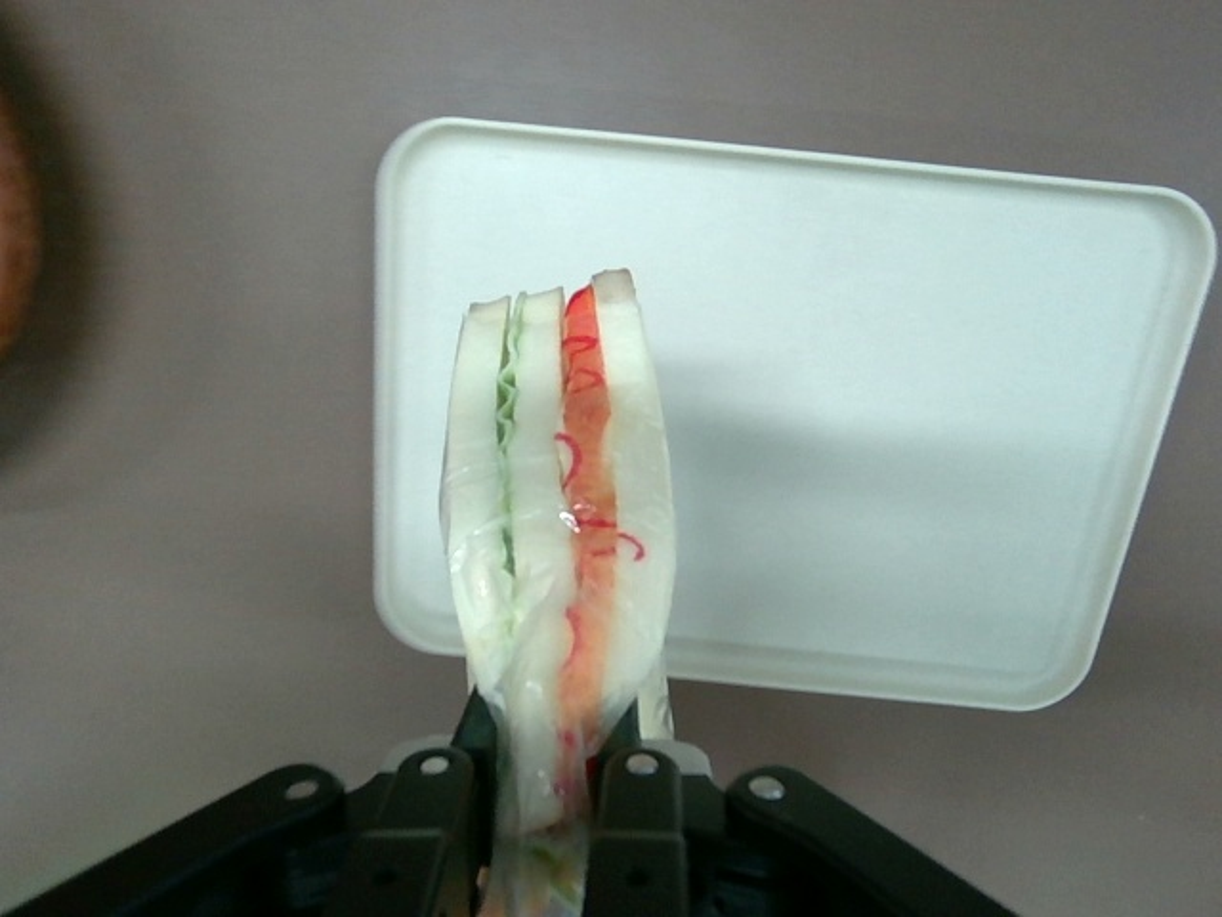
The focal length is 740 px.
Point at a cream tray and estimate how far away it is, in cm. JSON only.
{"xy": [896, 383], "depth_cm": 35.9}
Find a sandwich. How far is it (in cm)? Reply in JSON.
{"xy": [562, 554], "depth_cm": 13.9}
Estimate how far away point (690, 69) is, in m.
0.327
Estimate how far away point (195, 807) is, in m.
0.447
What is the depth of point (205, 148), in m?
0.343
